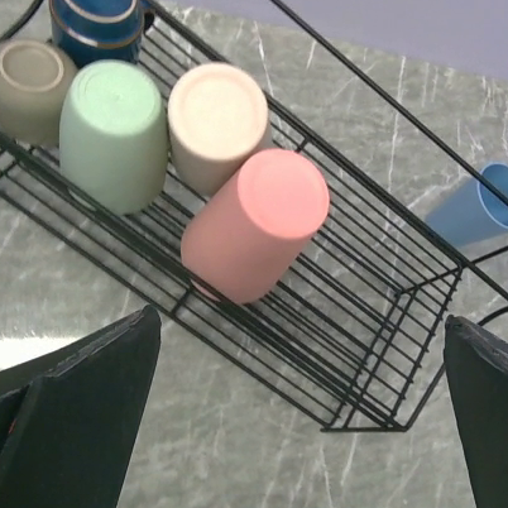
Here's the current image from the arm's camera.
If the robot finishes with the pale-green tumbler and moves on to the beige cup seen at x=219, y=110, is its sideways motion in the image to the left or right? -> Right
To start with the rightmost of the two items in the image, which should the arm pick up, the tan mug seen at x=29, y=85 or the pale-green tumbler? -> The pale-green tumbler
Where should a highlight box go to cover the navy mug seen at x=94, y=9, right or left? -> Left
